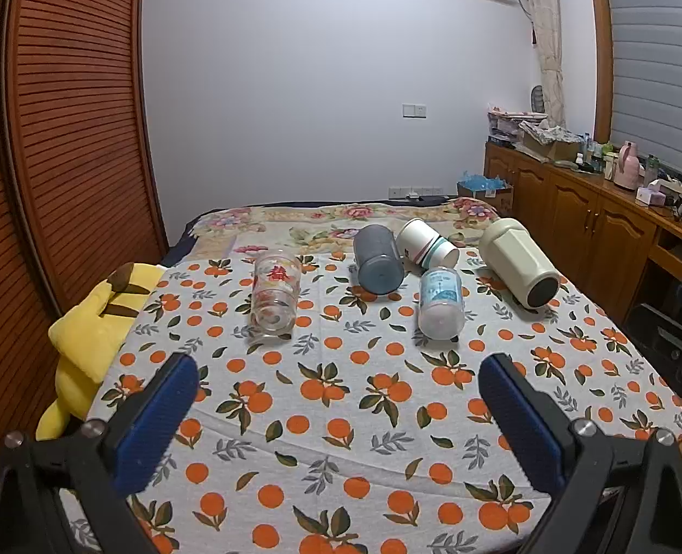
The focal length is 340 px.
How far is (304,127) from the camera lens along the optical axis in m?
2.079

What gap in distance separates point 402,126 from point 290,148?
796mm

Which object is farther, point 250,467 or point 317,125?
point 317,125

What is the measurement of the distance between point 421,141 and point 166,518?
96.53 inches

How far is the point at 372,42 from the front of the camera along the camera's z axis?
181.7 cm

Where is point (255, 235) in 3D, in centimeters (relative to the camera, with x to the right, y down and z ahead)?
(-33.1, -16.0, 126.1)

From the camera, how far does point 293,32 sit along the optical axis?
1.722m

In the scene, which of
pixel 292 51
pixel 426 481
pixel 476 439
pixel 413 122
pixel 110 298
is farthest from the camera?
pixel 413 122

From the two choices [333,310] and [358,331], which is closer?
[358,331]

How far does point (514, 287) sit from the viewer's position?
1.418 ft

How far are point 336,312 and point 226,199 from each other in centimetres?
208.9

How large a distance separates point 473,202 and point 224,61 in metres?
1.770

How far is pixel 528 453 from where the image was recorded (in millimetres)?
73

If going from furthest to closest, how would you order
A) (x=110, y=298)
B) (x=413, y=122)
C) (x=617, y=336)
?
(x=413, y=122) → (x=110, y=298) → (x=617, y=336)

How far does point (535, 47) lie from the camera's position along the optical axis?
179.6 cm

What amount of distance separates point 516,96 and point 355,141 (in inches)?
53.84

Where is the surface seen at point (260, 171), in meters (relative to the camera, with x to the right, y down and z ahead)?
(-0.559, -0.729, 2.191)

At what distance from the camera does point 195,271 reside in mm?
518

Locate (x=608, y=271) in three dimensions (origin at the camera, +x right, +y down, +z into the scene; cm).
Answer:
(129.6, -0.5, 124.1)

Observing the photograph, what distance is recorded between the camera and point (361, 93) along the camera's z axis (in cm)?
200.3

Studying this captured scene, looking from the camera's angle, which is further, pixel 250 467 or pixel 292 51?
pixel 292 51

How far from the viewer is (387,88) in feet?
6.557

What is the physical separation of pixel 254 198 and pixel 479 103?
1822mm
